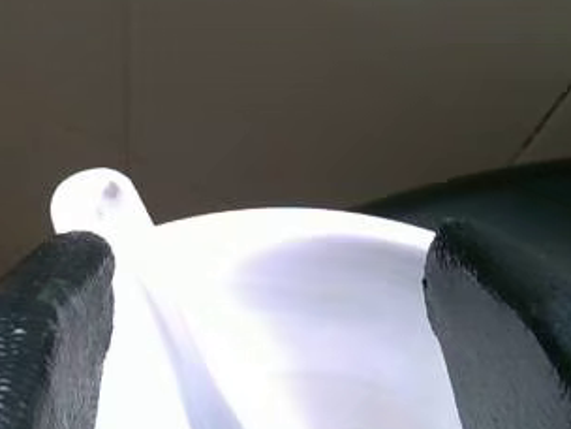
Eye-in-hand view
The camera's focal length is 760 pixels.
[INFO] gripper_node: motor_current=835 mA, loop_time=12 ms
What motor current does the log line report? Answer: 835 mA
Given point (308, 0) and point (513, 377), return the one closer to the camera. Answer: point (513, 377)
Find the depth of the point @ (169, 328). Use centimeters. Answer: 15 centimeters
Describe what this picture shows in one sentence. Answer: Two dark gripper fingers are on either side of a bright white, curved object with a rounded tab at its upper left, with a dark rounded shape on the right and a brownish surface behind.
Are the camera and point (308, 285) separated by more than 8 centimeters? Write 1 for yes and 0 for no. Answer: 1
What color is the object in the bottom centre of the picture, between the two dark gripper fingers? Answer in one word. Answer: White
